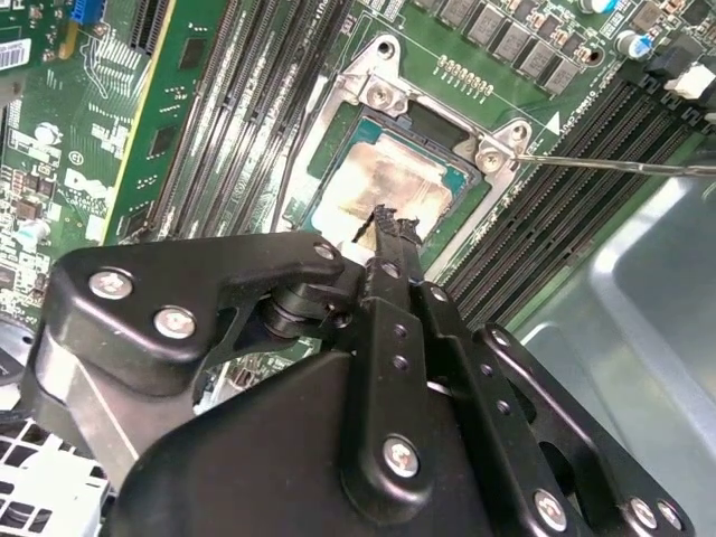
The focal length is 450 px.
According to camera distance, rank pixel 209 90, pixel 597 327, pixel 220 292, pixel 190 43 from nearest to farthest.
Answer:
1. pixel 220 292
2. pixel 190 43
3. pixel 209 90
4. pixel 597 327

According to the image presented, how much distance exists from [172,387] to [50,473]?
0.225 metres

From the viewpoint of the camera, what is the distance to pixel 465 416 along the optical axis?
84 millimetres

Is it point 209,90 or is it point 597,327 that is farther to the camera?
point 597,327

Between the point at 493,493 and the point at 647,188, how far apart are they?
153 mm

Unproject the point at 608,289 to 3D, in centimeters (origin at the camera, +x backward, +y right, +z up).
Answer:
(-17.8, 10.2, -0.9)

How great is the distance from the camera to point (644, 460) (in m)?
0.137

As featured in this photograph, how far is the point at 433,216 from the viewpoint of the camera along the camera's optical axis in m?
0.169

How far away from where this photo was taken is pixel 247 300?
0.096m

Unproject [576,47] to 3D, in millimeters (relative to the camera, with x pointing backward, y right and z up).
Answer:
(-142, 72, 71)

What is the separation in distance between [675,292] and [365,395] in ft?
0.455

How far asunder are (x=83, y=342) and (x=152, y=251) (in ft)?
0.071

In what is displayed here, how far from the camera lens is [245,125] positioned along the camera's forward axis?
0.511ft

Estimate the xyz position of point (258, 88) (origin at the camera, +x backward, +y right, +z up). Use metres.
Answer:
(-0.149, -0.033, 0.060)

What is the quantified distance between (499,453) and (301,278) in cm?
5.5

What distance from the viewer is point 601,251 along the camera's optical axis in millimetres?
186

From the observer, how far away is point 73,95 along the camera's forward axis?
5.95 inches

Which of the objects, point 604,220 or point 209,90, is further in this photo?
point 604,220

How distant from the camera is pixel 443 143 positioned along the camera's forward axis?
16.0 cm

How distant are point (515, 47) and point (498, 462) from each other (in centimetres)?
12.4

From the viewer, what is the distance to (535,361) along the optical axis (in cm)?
11.5

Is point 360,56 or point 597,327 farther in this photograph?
point 597,327

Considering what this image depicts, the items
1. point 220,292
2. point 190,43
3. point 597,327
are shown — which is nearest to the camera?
point 220,292
